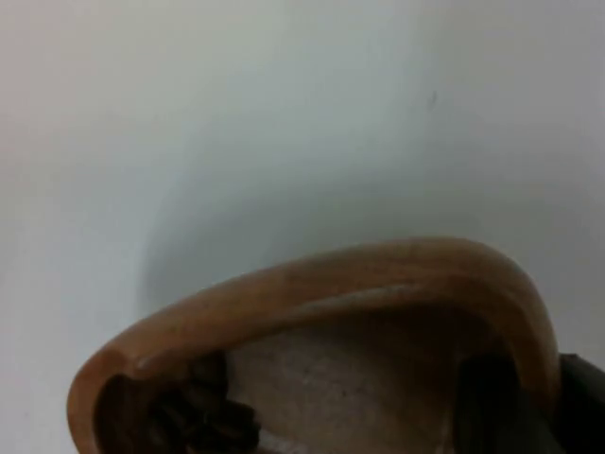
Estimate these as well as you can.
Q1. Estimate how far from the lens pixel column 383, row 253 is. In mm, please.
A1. 105mm

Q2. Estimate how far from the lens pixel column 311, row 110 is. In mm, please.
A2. 160mm

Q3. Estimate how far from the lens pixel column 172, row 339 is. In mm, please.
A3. 108mm

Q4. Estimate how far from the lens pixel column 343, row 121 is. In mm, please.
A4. 159mm

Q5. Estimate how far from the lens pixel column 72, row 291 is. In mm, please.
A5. 168mm

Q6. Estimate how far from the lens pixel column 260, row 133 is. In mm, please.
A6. 162mm

